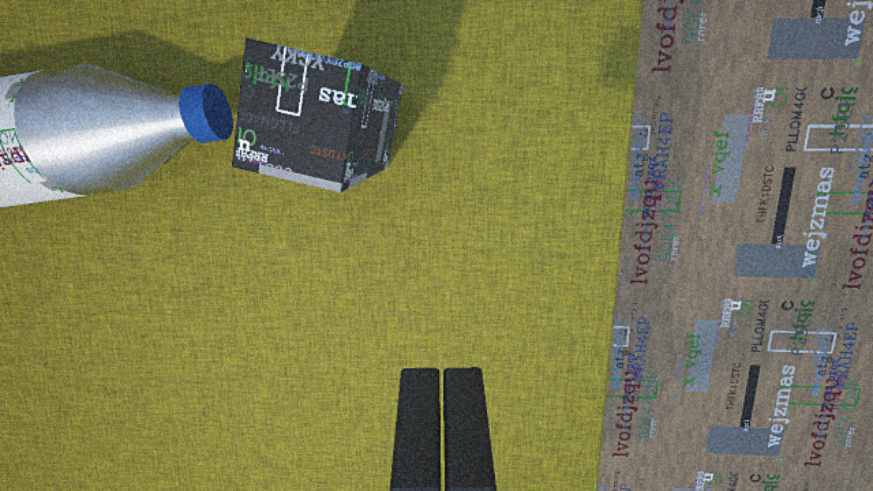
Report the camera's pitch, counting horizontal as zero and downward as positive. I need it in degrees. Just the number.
75
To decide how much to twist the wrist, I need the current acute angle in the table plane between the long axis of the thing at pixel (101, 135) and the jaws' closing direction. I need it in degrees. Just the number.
7
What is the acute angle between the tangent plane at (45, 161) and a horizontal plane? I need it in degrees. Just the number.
24
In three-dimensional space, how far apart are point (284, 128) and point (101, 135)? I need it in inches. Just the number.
4.9
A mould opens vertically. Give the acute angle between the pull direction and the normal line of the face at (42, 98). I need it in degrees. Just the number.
28
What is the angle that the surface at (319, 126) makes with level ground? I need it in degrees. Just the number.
0
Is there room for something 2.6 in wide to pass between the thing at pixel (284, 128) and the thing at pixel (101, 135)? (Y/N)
N
